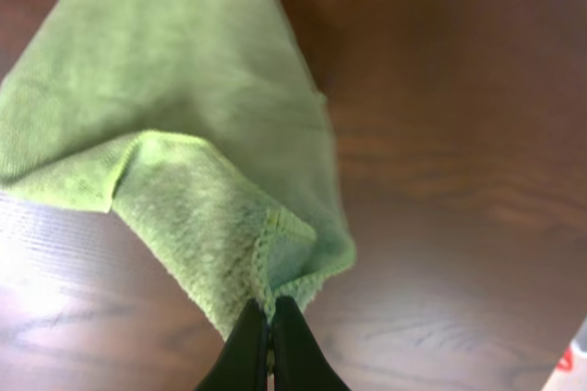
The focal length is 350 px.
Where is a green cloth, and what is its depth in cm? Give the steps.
Position in the image: (158, 123)
Opposite edges: (40, 29), (348, 235)
Apparent size = sqrt((348 - 40)^2 + (235 - 29)^2) = 371 px
Real size ≈ 30.6 cm
Distance = focal length * real size / apparent size = 350 * 30.6 / 371 = 28.9 cm
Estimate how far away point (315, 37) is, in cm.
28.9
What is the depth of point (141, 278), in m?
0.318
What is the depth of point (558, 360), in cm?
52.2
